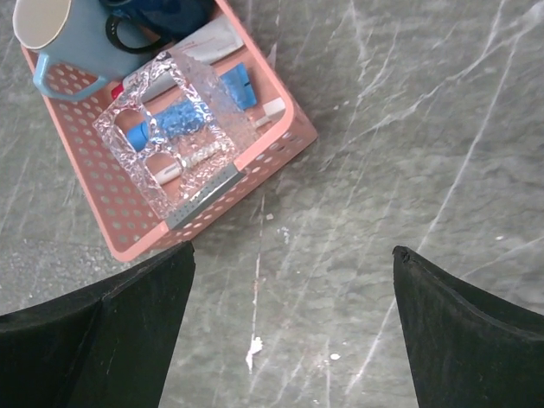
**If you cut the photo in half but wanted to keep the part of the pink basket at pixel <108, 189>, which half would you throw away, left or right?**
Right.

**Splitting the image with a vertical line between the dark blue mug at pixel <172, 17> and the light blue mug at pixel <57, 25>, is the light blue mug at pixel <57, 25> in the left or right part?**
Left.

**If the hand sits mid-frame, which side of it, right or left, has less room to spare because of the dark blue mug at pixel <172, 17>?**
Left.

